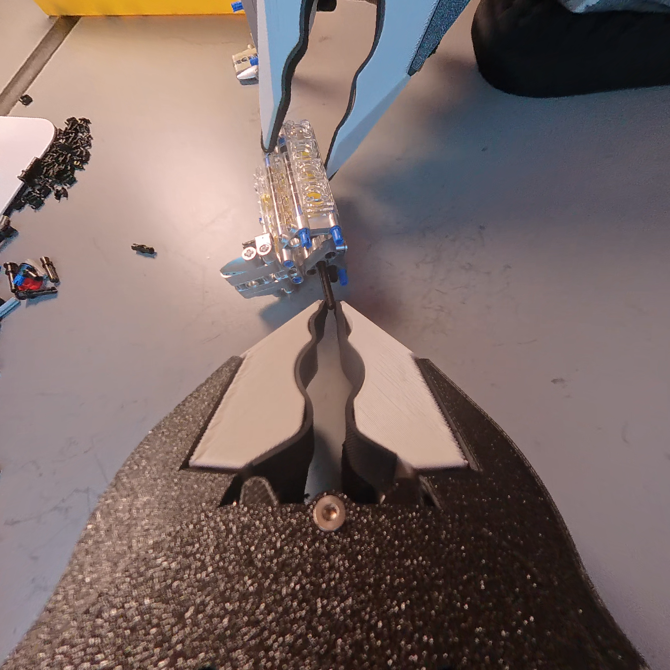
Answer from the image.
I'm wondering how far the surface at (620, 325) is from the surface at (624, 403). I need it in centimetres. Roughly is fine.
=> That's roughly 4 centimetres.
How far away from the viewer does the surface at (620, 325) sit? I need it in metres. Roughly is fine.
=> Its depth is about 0.15 metres.
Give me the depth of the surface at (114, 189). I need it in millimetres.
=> 228 millimetres from the camera.
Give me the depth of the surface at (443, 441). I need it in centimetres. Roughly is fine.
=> Somewhere near 7 centimetres.
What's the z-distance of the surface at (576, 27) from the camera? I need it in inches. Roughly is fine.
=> Around 8 inches.
